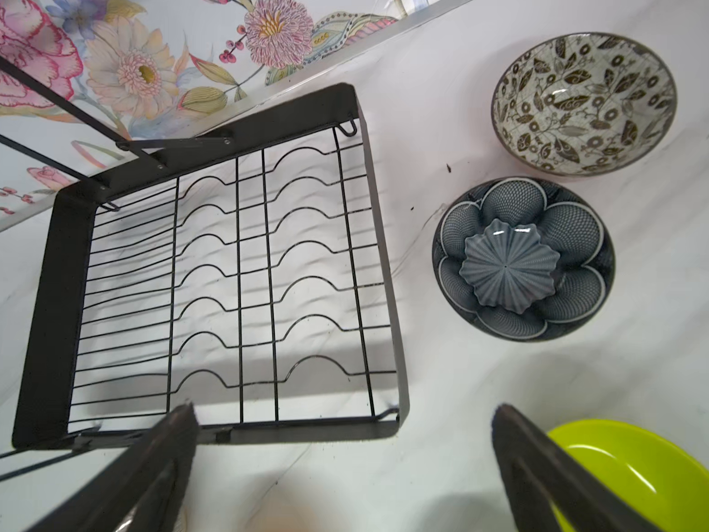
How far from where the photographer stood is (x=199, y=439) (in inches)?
9.99

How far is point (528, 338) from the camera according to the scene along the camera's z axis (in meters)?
0.213

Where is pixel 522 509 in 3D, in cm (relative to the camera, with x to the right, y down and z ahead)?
(4.4, 6.1, 8.7)

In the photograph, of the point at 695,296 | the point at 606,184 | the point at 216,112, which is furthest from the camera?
the point at 216,112

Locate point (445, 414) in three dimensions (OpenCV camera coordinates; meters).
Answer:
(0.077, 0.118, 0.271)

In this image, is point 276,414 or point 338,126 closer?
point 276,414

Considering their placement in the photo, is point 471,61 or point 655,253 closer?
point 655,253

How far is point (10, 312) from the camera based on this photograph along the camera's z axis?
1.484 ft

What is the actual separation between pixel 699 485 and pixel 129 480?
285 millimetres

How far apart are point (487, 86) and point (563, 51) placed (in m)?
0.072

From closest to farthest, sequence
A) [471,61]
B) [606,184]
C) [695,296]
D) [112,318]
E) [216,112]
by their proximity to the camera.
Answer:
[695,296]
[606,184]
[471,61]
[112,318]
[216,112]

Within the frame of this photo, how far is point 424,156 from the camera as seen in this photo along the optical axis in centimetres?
32.1

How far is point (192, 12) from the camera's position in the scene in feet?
1.092

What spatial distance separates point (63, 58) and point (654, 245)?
0.634 m

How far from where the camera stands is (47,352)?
33.9 centimetres

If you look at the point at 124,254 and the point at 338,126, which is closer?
the point at 338,126

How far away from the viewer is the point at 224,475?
311mm

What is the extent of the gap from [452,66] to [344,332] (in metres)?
0.295

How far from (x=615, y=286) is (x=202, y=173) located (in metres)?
0.437

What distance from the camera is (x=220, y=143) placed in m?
0.330

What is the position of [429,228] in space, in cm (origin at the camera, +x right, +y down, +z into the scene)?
(7.3, -3.6, 30.5)

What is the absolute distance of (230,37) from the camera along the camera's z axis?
1.204ft

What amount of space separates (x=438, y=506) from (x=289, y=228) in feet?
0.910
